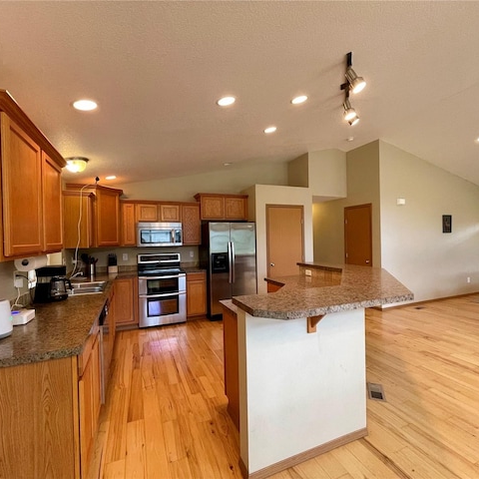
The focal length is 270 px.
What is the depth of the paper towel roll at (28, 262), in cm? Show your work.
Endpoints: (14, 266), (47, 260)
Actual span ≈ 24.4 cm
Span in the image = √((47 − 14)² + (266 − 260)²) = 34 px
Distance from the camera = focal length × actual span ÷ span in the image = 270 × 24.4 ÷ 34 = 193.8 cm
